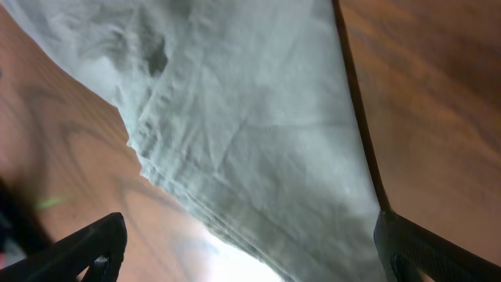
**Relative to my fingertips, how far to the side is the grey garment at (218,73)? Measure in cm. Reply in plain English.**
The side-to-side move that centers the gripper on the grey garment is 2.4 cm left.

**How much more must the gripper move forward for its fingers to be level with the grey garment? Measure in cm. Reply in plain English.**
In the pointing direction, the distance still to close between the jaws and the grey garment is 12.9 cm.

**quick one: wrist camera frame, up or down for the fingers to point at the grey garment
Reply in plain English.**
For the fingers to point right at the grey garment, the wrist-cam view says move up.

